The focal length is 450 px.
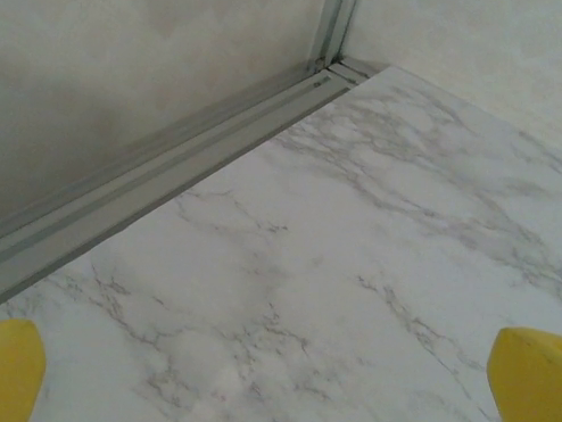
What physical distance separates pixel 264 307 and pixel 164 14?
9.46 inches

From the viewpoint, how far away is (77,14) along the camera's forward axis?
0.940 feet

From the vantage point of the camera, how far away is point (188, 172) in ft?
1.198

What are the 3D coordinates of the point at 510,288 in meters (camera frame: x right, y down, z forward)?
(0.172, 0.058, 0.339)

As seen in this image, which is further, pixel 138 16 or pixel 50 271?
pixel 138 16

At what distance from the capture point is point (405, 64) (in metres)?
0.557

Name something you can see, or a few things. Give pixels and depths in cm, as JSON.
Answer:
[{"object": "white table", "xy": [355, 280], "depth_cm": 31.4}, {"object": "pale wall", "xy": [72, 50], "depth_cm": 29.7}, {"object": "aluminium rail", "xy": [183, 165], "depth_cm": 37.0}, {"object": "metal rail", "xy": [127, 195], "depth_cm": 33.4}]

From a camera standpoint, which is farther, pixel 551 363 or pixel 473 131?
pixel 473 131

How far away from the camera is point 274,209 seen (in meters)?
0.345

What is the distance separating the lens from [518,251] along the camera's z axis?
1.212 ft

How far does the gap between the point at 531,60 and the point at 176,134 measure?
0.375m

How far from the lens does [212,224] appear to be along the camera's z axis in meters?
0.321

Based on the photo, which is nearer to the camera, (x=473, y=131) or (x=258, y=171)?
(x=258, y=171)

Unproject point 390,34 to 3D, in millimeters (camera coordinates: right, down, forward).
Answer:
(135, -217, 551)

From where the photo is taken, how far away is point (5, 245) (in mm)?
281

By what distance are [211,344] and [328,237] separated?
0.406 feet

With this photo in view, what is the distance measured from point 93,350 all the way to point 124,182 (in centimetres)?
14.5

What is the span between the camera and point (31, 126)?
30.4 cm
